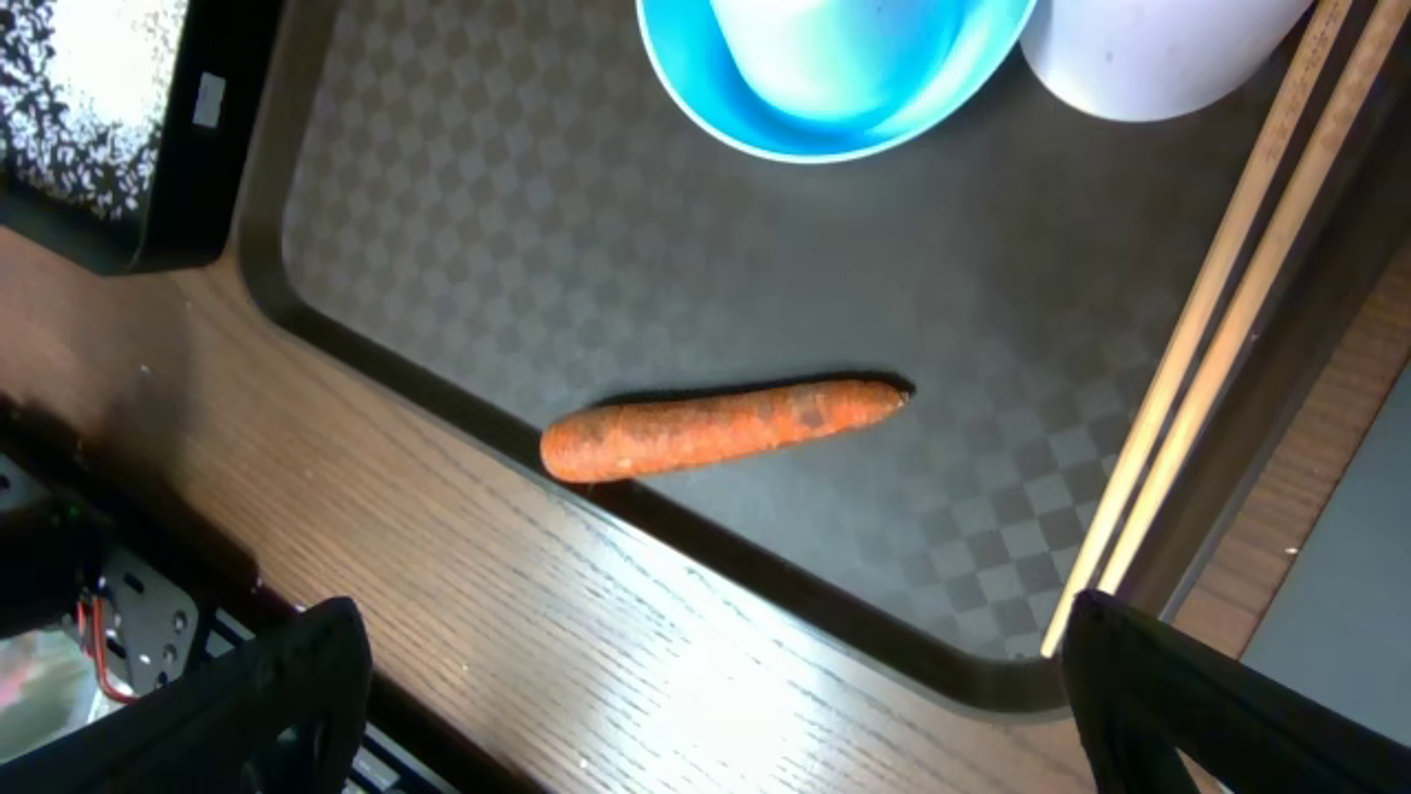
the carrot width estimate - 23 millimetres.
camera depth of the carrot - 258 millimetres.
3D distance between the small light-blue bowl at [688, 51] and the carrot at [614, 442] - 133 millimetres.
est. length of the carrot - 133 millimetres.
